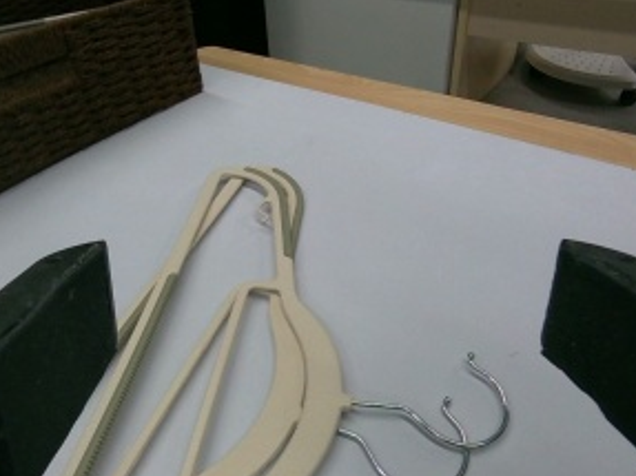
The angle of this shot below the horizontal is 41°.
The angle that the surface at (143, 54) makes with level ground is 89°.
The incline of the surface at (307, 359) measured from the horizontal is 1°.
